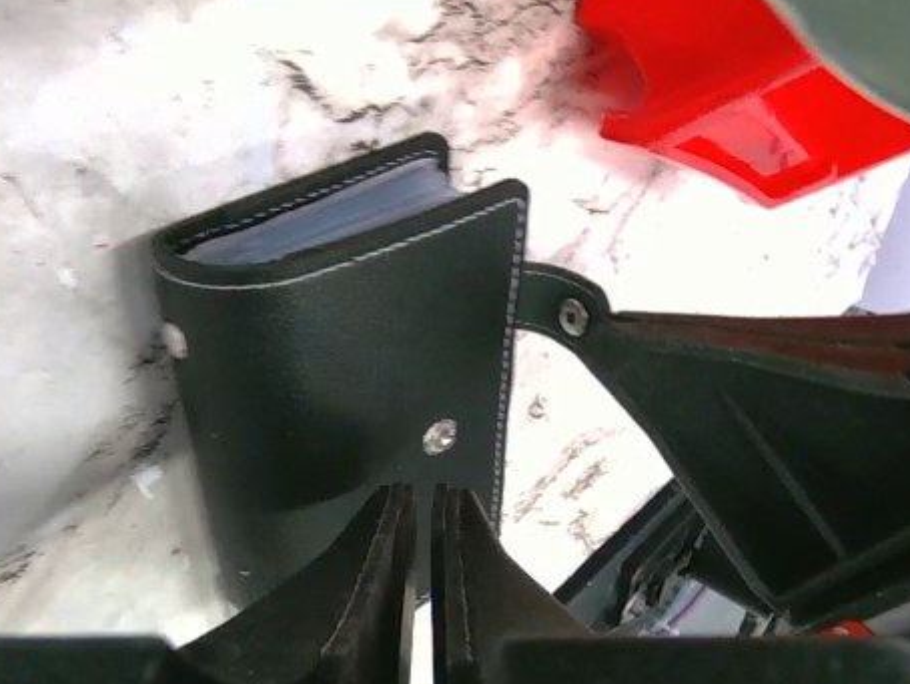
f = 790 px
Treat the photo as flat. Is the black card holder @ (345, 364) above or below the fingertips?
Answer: above
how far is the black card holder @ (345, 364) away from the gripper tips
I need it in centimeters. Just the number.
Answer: 3.0
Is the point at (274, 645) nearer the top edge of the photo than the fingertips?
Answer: no
